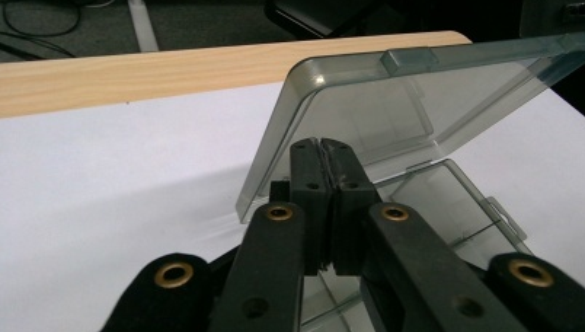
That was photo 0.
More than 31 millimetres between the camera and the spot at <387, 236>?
yes

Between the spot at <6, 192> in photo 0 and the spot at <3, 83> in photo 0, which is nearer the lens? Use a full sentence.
Comparing the spot at <3, 83> in photo 0 and the spot at <6, 192> in photo 0, the smaller distance from the camera belongs to the spot at <6, 192> in photo 0.

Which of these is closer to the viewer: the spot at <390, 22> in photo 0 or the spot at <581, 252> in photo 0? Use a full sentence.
Of the spot at <390, 22> in photo 0 and the spot at <581, 252> in photo 0, the one in front from the camera's view is the spot at <581, 252> in photo 0.

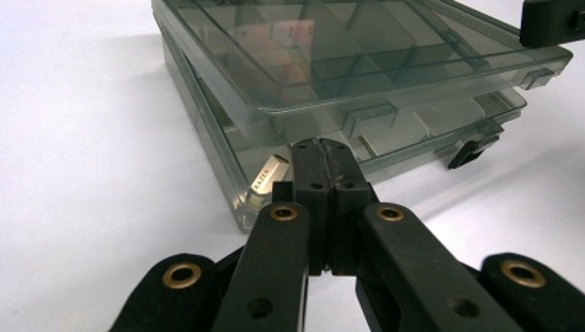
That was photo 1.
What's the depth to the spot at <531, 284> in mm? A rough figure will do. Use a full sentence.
The spot at <531, 284> lies at roughly 54 millimetres from the camera.

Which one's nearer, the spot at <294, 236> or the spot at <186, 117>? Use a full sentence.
In this photo, of the spot at <294, 236> and the spot at <186, 117>, the one closer to the camera is the spot at <294, 236>.

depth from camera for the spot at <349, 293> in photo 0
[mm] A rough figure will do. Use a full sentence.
From the lens, the spot at <349, 293> in photo 0 is about 224 millimetres away.

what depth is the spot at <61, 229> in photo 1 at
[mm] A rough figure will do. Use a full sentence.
The spot at <61, 229> in photo 1 sits 130 millimetres from the camera.

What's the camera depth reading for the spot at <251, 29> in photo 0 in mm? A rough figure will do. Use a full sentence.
Relative to the camera, the spot at <251, 29> in photo 0 sits at a depth of 1536 millimetres.

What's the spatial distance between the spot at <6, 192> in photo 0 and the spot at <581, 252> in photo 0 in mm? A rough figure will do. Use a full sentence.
The actual distance between the spot at <6, 192> in photo 0 and the spot at <581, 252> in photo 0 is close to 494 millimetres.

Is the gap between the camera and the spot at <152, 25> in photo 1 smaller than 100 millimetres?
no

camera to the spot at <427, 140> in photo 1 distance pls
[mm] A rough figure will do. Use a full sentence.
The spot at <427, 140> in photo 1 appears at a camera distance of 161 millimetres.

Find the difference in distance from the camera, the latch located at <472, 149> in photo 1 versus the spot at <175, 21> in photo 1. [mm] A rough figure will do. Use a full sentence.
The additional distance from the camera to the latch located at <472, 149> in photo 1, beyond the spot at <175, 21> in photo 1, is 63 millimetres.

